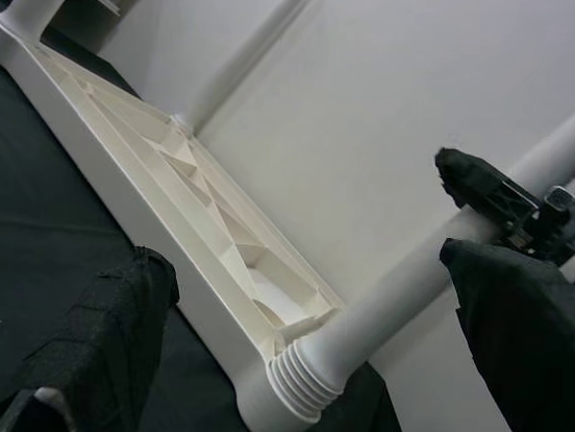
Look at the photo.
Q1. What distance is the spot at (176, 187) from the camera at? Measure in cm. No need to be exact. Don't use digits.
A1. forty-eight centimetres

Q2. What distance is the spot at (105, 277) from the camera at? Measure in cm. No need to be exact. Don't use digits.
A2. eight centimetres

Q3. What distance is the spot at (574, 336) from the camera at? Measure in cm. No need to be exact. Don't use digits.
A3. six centimetres

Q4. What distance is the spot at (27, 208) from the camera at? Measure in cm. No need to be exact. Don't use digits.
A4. twenty-eight centimetres

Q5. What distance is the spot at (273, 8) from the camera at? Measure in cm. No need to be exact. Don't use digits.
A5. seventy-two centimetres

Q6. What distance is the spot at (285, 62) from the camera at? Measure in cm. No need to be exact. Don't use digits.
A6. seventy-four centimetres

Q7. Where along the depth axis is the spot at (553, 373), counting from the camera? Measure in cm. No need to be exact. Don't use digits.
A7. seven centimetres

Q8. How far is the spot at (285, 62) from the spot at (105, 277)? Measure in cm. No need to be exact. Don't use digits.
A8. seventy-one centimetres

